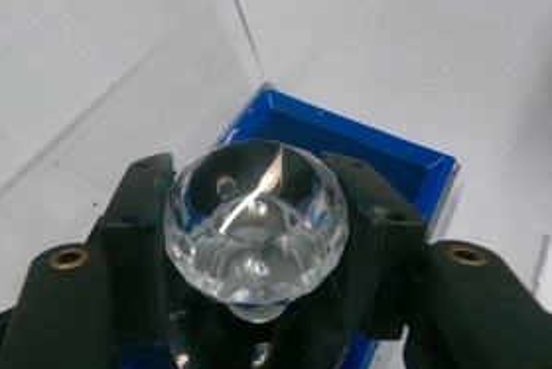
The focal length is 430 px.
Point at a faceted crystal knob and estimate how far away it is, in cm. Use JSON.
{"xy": [255, 216], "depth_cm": 8.2}
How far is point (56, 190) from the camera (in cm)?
18.2
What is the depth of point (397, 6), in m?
0.245
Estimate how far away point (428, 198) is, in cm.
15.5
